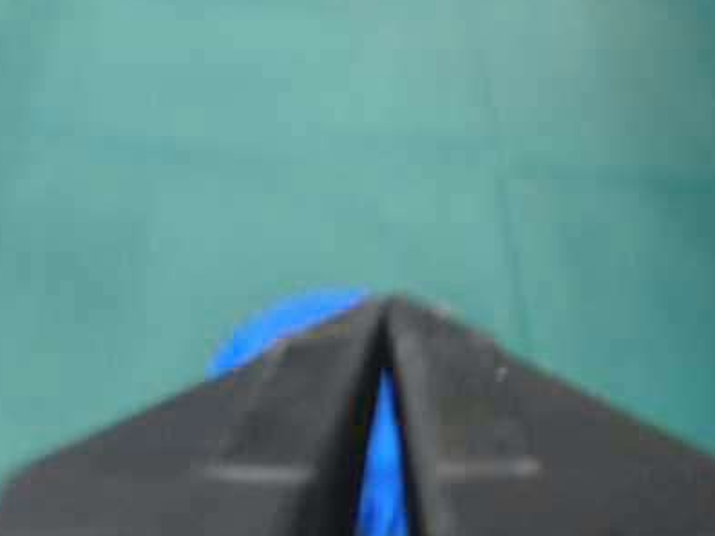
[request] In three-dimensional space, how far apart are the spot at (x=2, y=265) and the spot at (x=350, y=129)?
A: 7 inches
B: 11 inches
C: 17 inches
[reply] A: 7 inches
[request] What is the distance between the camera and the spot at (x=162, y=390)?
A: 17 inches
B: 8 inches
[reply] A: 17 inches
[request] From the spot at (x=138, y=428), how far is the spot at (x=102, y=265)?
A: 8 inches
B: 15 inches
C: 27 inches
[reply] B: 15 inches
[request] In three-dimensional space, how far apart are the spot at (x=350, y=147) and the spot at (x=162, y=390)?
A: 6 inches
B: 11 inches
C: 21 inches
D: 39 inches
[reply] A: 6 inches
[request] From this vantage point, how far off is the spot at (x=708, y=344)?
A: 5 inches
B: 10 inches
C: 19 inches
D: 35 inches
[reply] C: 19 inches
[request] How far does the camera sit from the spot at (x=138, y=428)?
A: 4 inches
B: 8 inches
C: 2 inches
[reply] A: 4 inches
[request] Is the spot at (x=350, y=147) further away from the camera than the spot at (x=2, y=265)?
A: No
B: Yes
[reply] B: Yes
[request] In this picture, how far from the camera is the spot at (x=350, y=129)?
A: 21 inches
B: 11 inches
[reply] A: 21 inches
